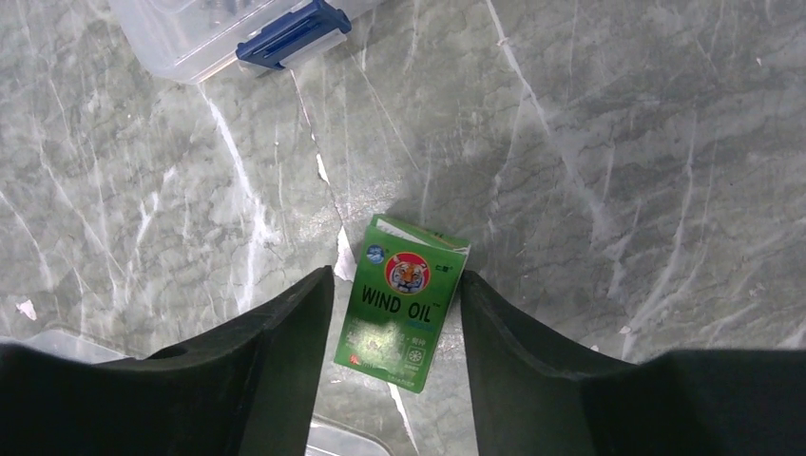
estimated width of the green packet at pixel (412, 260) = 3.3 cm
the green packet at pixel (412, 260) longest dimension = 5.5 cm
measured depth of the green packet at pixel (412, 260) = 13.5 cm
